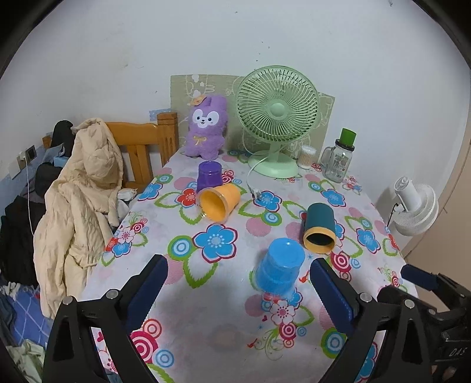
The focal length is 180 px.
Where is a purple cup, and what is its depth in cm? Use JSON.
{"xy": [210, 171], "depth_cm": 38.8}
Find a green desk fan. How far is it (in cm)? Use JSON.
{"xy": [277, 101], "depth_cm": 37.2}
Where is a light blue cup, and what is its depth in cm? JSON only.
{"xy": [277, 273], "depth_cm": 22.8}
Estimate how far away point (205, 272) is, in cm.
28.8
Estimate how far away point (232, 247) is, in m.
0.334
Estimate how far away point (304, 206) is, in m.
0.450
